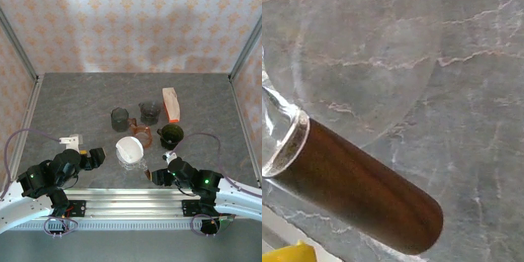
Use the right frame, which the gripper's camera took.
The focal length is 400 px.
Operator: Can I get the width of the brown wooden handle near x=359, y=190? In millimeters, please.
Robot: About 20 millimeters.
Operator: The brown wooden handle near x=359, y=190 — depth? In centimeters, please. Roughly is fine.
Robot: About 11 centimeters.
